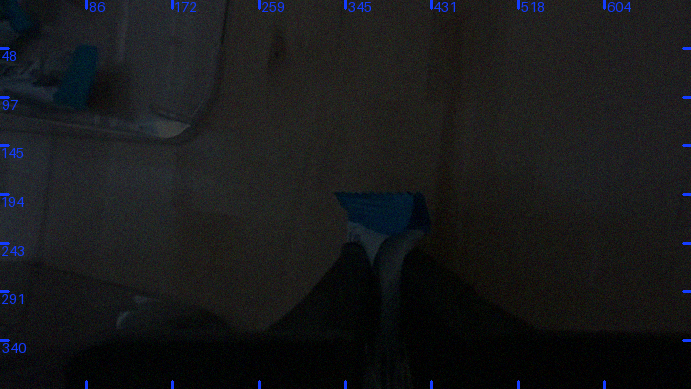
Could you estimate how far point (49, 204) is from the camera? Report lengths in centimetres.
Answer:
The camera is 18.2 centimetres from point (49, 204).
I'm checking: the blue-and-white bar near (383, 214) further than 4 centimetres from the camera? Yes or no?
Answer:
Yes
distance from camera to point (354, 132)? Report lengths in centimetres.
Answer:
It's 12.1 centimetres away.
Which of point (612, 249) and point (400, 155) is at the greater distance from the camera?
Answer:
Point (400, 155) sits farther back.
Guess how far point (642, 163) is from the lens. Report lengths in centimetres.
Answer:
Maybe 9.1 centimetres.
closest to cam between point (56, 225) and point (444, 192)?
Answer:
Closer: point (444, 192)
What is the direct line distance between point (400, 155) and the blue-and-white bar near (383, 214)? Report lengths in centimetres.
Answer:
approx 2.6 centimetres
